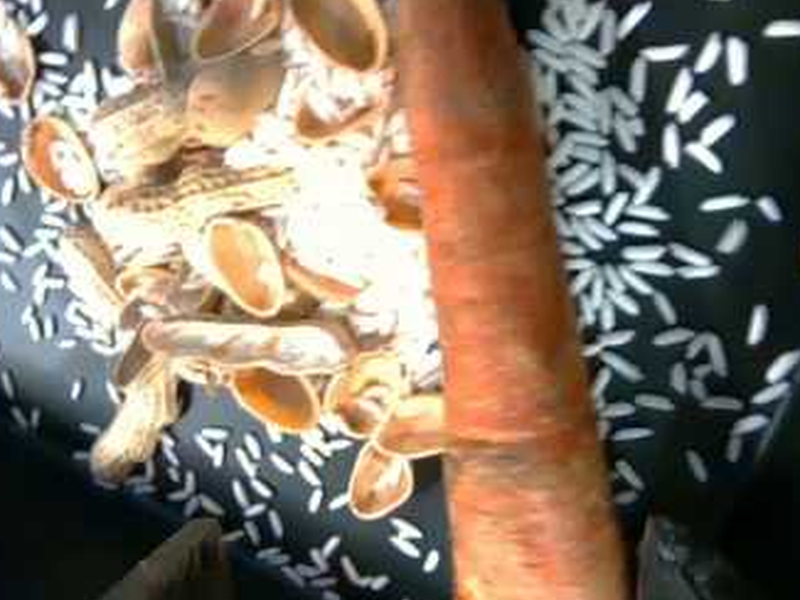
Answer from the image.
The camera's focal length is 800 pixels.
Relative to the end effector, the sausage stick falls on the right.
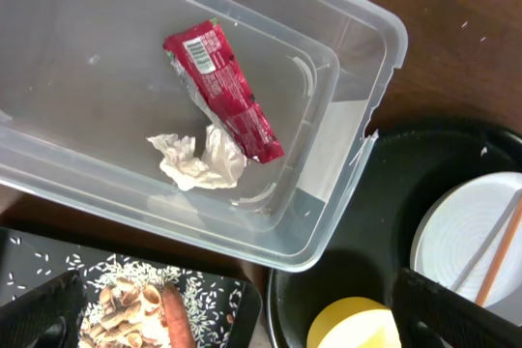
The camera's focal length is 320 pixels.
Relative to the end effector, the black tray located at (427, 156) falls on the right.
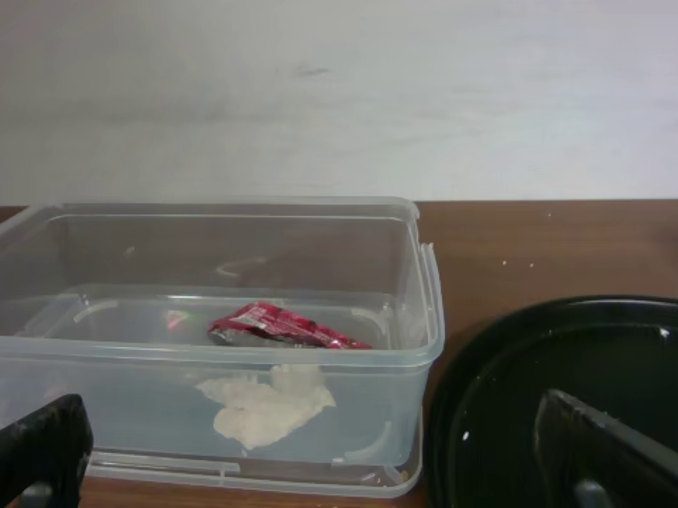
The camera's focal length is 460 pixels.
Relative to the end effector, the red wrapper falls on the left.
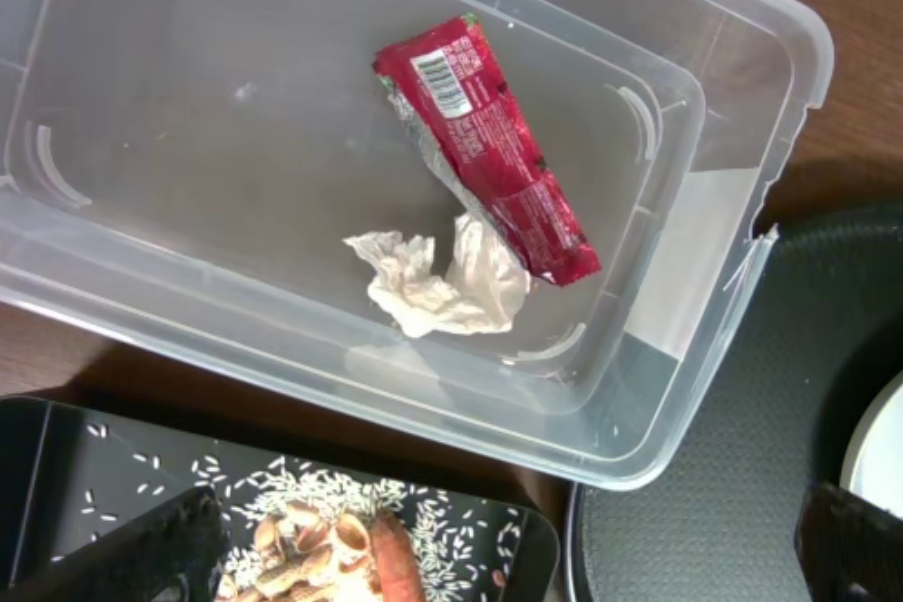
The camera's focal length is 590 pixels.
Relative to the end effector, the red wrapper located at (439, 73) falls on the left.
